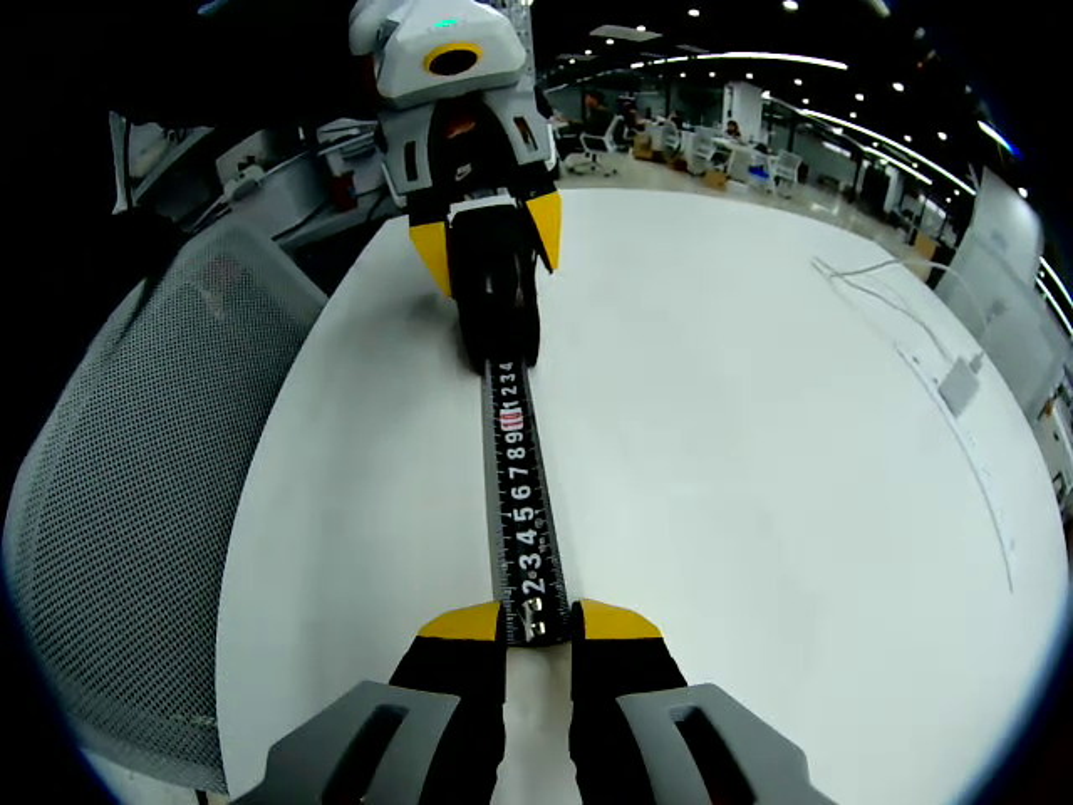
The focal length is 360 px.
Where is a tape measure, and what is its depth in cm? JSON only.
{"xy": [533, 599], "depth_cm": 11.6}
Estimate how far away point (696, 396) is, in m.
0.19
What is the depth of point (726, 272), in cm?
27.7
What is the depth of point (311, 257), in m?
0.87
